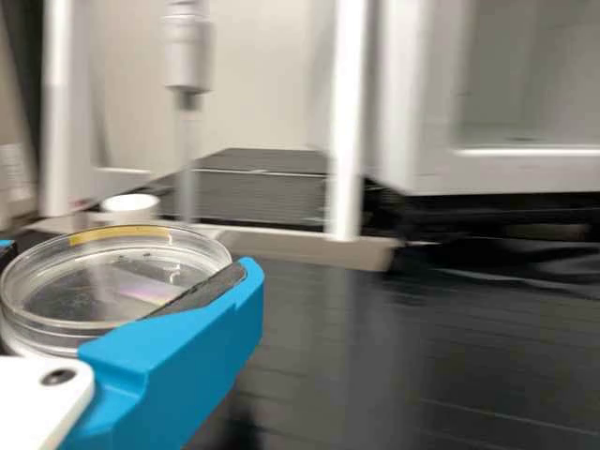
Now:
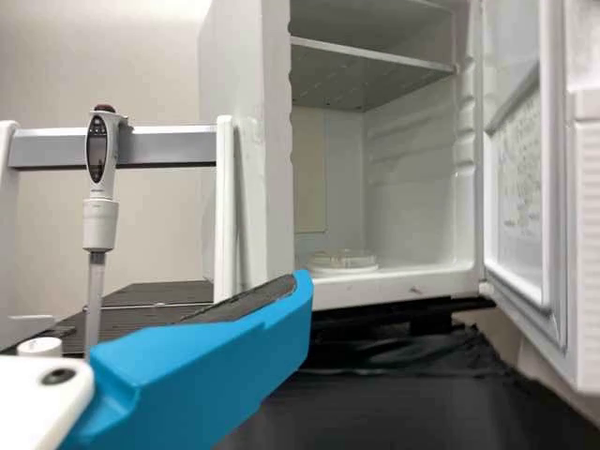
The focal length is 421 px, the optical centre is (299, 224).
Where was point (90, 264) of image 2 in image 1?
[178, 110]
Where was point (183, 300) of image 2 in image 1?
[285, 169]
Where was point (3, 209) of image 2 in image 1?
[75, 32]
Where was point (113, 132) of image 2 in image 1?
out of view
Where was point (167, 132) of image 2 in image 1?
out of view
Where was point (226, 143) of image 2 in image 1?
out of view
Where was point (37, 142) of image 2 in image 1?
out of view
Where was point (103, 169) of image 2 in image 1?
out of view
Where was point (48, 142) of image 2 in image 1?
out of view
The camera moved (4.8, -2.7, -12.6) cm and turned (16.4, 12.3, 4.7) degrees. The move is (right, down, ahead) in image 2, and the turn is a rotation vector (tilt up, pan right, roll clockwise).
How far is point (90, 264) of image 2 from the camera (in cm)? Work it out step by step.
In image 1: (178, 110)
Lens distortion: small
Corrected for the turn = (178, 110) rotated by (-16.4, -12.3, -4.7) degrees = (73, 244)
Parallax in y = 244 - 264 = -20 px
Pixels from centre = 244 - 224 = 20 px
Depth = (focal length * move down - pixels from centre * move ahead) / parallax = (421 * (-2.7) - 20 * (-12.6)) / (-20) = (-1136.7 - (-252)) / (-20) = -884.7 / (-20) = 44.2 cm
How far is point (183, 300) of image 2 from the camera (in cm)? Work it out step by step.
In image 1: (285, 169)
Lens distortion: small
Corrected for the turn = (285, 169) rotated by (-16.4, -12.3, -4.7) degrees = (192, 296)
Parallax in x = 192 - 183 = 9 px, too small to triangulate
Depth ~ 75.7 cm
